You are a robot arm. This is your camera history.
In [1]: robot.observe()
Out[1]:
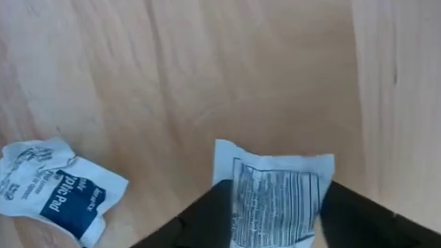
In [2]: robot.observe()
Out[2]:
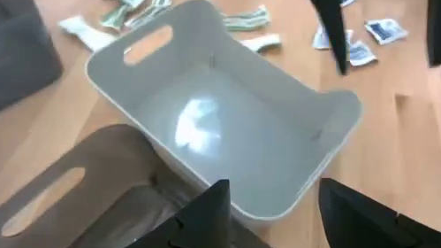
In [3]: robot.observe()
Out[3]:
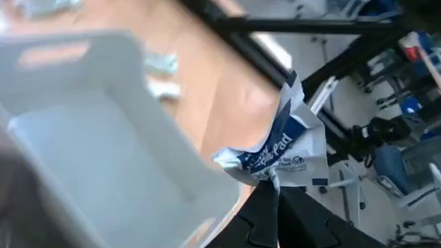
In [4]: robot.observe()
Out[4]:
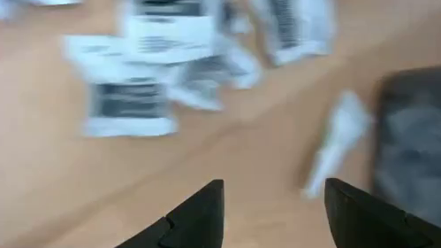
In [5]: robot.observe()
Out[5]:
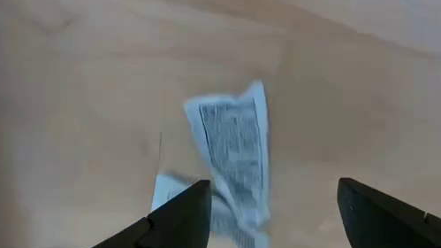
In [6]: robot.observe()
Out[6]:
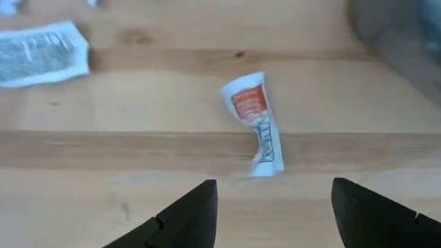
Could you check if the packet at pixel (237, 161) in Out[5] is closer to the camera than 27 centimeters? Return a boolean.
True
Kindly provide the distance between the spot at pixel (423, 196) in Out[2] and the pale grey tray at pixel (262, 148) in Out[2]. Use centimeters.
16.6 centimeters
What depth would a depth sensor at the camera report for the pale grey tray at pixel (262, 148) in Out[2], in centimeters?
28.3 centimeters
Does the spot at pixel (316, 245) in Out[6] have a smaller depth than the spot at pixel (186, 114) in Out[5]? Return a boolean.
False
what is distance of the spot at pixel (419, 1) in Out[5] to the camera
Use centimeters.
8.9 centimeters
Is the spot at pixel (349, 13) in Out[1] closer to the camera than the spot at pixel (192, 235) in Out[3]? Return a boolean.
True
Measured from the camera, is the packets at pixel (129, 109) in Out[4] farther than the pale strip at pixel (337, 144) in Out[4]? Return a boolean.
False
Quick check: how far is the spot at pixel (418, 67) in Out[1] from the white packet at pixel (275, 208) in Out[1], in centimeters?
7.1 centimeters
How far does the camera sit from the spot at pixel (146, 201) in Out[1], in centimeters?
11.0 centimeters
